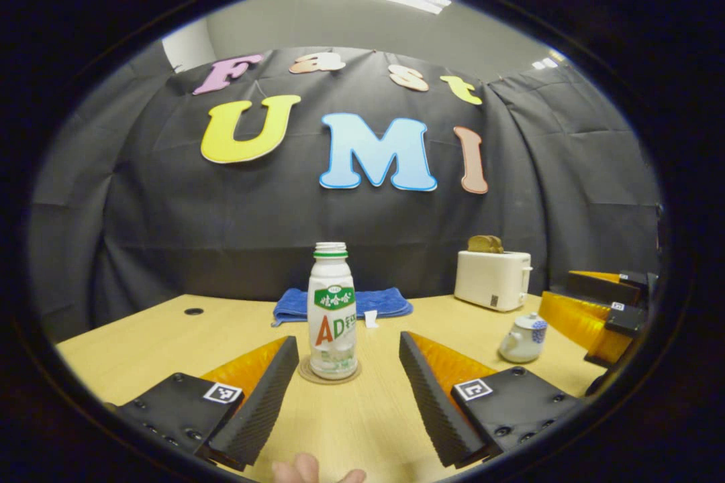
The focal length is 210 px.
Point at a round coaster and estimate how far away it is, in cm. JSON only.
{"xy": [305, 371], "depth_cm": 26.5}
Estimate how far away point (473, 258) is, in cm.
54.1
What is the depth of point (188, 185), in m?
0.563
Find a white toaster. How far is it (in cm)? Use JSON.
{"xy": [491, 287], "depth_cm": 46.4}
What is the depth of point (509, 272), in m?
0.414
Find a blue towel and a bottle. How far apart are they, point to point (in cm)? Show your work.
Blue towel: at (383, 300), depth: about 56.0 cm
Bottle: at (332, 316), depth: about 23.6 cm
Offset in the image plane: about 14.5 cm
Depth offset = 56.0 - 23.6 = 32.4 cm
Straight-line distance = sqrt(offset in the image plane^2 + depth offset^2) = sqrt(14.5^2 + 32.4^2) = 35.5 cm
